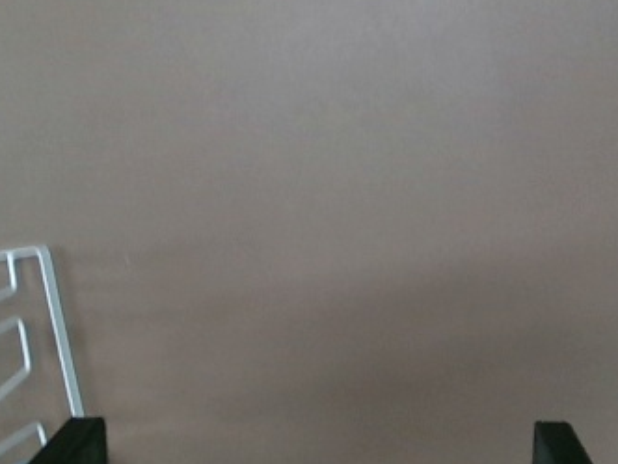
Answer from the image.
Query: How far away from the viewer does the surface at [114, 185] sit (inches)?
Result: 21.0 inches
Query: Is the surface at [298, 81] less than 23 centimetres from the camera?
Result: no
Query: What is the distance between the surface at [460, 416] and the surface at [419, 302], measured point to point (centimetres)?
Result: 8.9 centimetres
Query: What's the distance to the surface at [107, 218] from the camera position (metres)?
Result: 0.540 metres
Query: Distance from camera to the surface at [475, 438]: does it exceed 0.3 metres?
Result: yes
